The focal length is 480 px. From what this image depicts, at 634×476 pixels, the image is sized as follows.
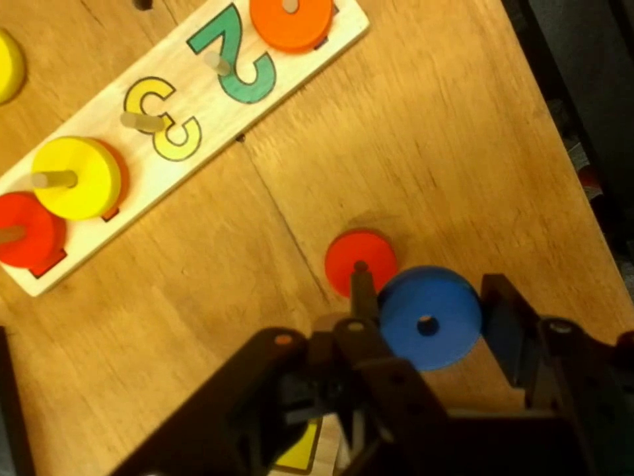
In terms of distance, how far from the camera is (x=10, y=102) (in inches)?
9.71

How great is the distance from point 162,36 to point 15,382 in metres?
0.199

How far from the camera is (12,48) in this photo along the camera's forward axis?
0.770 ft

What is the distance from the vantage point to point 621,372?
111 mm

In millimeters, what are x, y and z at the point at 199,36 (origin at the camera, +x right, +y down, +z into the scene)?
(-53, -92, 225)

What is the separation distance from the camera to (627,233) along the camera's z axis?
291mm

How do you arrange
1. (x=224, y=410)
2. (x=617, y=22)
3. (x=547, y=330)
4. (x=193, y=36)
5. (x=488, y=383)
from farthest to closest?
(x=617, y=22)
(x=488, y=383)
(x=193, y=36)
(x=547, y=330)
(x=224, y=410)

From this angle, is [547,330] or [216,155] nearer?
[547,330]

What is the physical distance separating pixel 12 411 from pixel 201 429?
0.236 metres

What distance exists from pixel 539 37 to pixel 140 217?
268 millimetres

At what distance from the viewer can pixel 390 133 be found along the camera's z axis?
0.239 metres

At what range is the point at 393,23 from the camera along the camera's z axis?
9.08 inches

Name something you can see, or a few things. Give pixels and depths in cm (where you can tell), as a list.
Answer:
- blue ring [435,297]
- loose red ring [351,258]
- wooden stand [144,178]: 23.7 cm

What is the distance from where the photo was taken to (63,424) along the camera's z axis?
27.5 centimetres

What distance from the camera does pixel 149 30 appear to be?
237 millimetres

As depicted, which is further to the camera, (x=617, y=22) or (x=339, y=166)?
(x=617, y=22)

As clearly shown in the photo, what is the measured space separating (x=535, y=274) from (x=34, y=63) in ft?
0.889

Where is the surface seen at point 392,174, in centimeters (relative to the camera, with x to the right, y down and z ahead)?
(3.8, -3.2, 24.3)
